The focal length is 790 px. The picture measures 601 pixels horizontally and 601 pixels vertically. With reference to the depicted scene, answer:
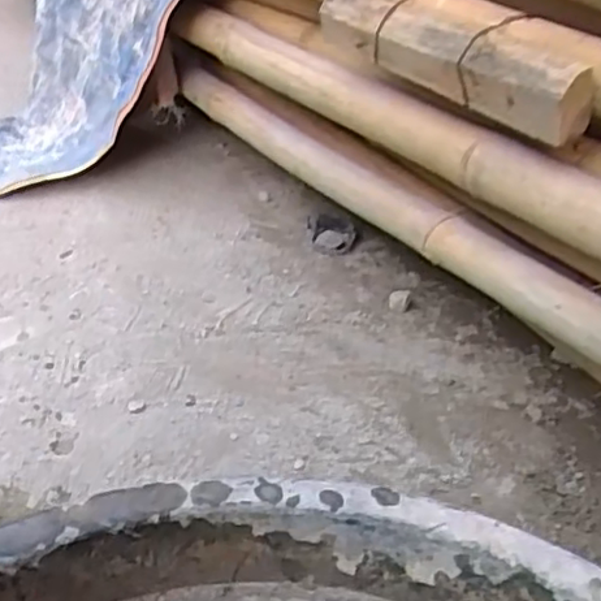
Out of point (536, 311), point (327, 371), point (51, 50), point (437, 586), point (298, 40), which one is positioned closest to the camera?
point (437, 586)

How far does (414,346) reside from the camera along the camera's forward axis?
0.91 m

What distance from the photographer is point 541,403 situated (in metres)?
0.82

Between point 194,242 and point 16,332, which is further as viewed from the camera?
point 194,242

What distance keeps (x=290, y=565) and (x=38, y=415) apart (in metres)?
0.45

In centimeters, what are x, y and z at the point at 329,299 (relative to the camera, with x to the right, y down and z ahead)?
(3.6, -0.1, 96.5)

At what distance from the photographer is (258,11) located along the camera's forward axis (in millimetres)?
1072

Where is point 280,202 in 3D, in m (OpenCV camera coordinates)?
(-0.030, -0.147, 1.180)

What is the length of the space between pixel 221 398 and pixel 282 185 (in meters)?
0.47

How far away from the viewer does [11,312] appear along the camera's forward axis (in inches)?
36.96

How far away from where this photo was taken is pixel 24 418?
0.79 meters

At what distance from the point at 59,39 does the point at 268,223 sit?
498 millimetres

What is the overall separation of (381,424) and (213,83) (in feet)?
1.90

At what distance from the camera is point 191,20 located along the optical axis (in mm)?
1130

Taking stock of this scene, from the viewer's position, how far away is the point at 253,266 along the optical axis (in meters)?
1.02

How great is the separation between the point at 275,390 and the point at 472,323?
274 mm

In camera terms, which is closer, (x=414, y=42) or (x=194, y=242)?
(x=414, y=42)

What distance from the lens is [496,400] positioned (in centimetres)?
82.3

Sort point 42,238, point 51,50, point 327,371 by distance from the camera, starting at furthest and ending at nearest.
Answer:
point 51,50 → point 42,238 → point 327,371

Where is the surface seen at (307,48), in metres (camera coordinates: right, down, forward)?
(0.009, -0.302, 0.943)

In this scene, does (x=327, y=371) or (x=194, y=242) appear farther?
(x=194, y=242)

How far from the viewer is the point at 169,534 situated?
41.4 cm

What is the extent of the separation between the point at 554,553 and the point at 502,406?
1.404 ft
